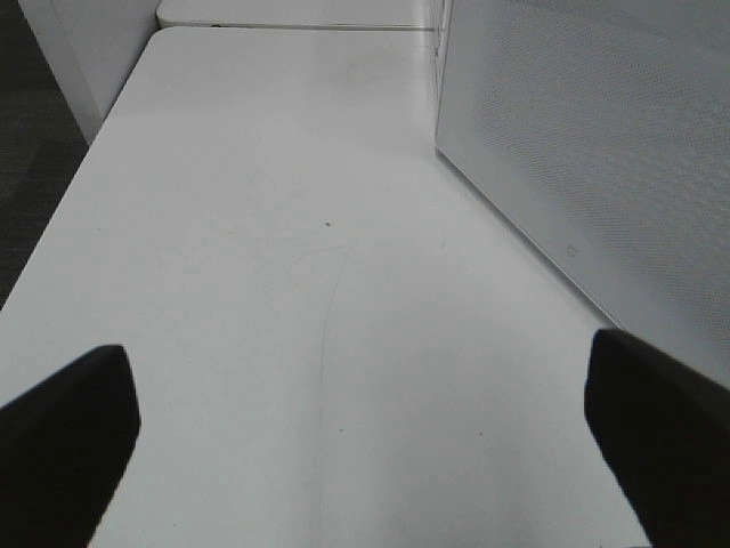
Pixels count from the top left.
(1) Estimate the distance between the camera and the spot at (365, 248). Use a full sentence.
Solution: Seen from the camera, the spot at (365, 248) lies at a depth of 0.478 m.
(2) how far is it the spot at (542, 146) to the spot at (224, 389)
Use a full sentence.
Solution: Going straight from the spot at (542, 146) to the spot at (224, 389) covers 0.286 m.
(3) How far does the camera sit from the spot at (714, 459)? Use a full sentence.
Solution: The camera is separated from the spot at (714, 459) by 0.083 m.
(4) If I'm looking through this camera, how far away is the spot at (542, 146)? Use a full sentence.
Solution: Judging by eye, the spot at (542, 146) is 0.411 m from the camera.
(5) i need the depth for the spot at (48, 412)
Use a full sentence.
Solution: The range from the camera to the spot at (48, 412) is 0.091 m.
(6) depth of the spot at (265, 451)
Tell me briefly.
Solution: The depth of the spot at (265, 451) is 0.367 m.
